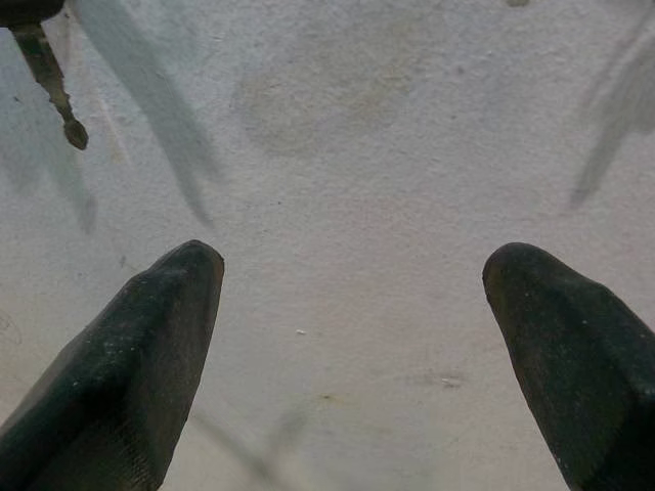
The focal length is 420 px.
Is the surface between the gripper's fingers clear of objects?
Yes, it's clear.
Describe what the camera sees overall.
Two dark gripper fingers reach in from the lower left and lower right over a pale, slightly textured surface with a few marks and soft shadows. In the upper left corner is part of a dark object with a thin metal shaft that ends in a small pointed tip. Nothing is held between the fingers.
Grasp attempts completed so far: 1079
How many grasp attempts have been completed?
1079 grasp attempts
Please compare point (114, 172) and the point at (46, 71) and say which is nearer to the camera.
point at (46, 71)
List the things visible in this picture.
Two dark gripper fingers, a pale surface, a thin metal tip on a dark object
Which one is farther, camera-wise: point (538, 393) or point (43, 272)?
point (43, 272)
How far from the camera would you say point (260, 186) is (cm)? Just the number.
17.6
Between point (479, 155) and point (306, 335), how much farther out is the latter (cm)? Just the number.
8.0
